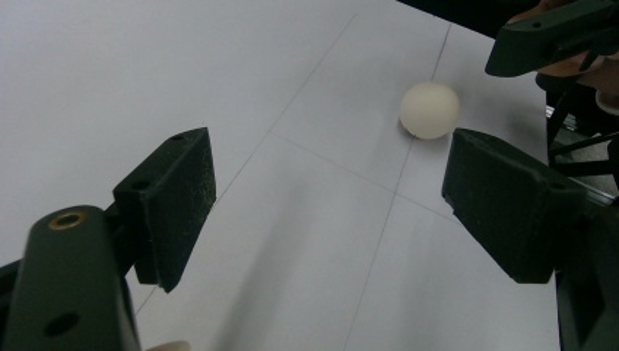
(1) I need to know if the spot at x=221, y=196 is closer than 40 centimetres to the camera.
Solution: Yes
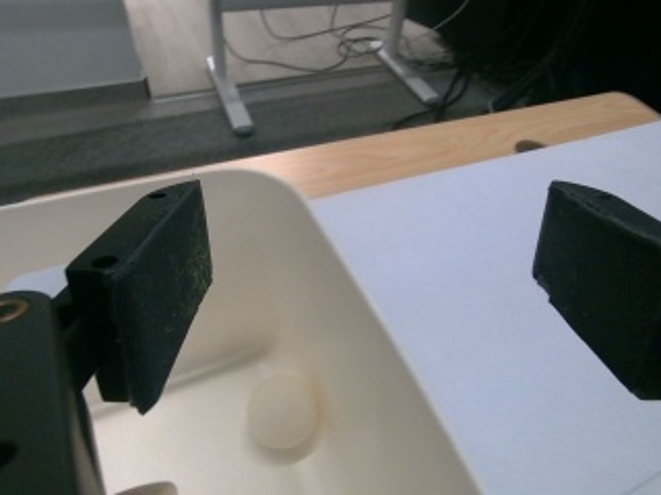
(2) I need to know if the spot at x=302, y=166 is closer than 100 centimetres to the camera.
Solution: Yes
